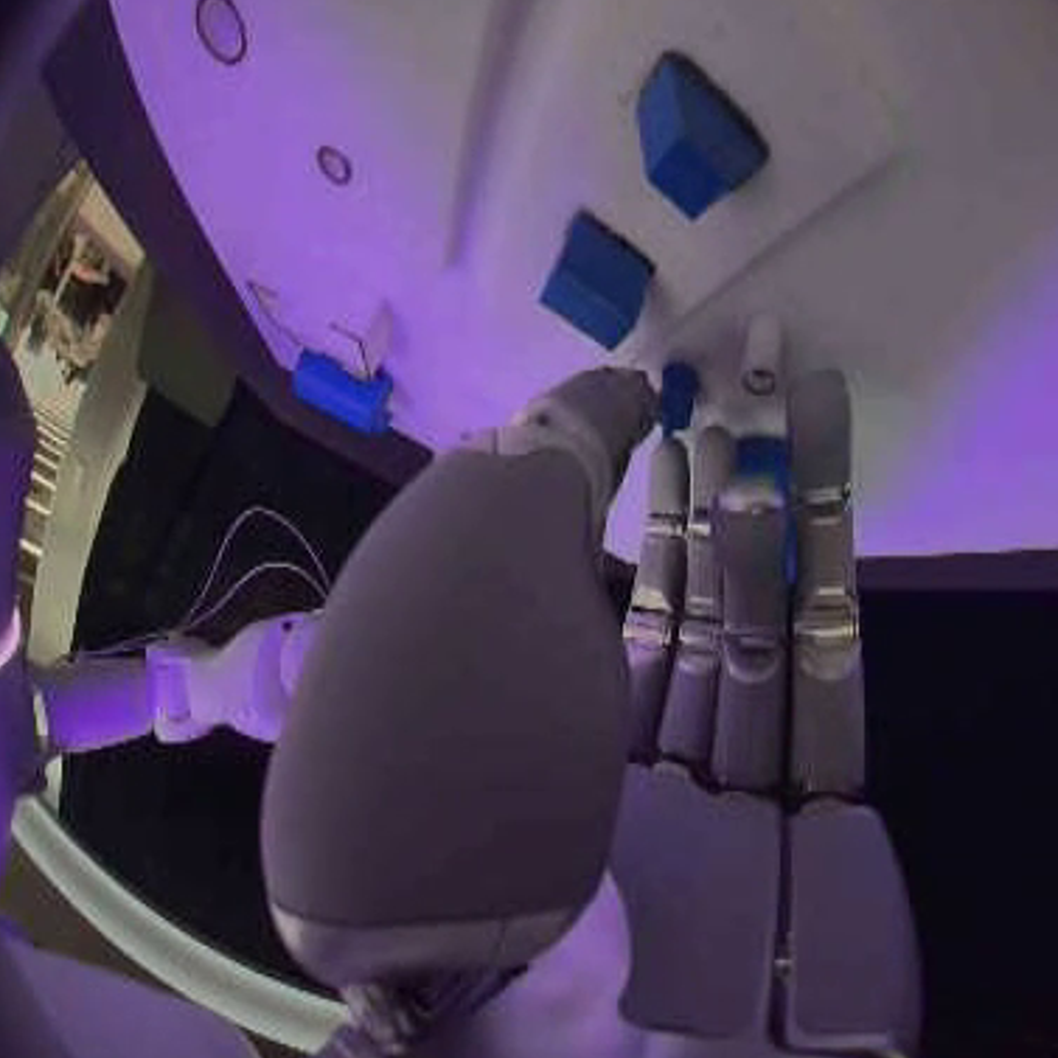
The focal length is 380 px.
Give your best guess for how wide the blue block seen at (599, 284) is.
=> Best guess: 21 mm.
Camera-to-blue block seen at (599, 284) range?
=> That's 77 mm.
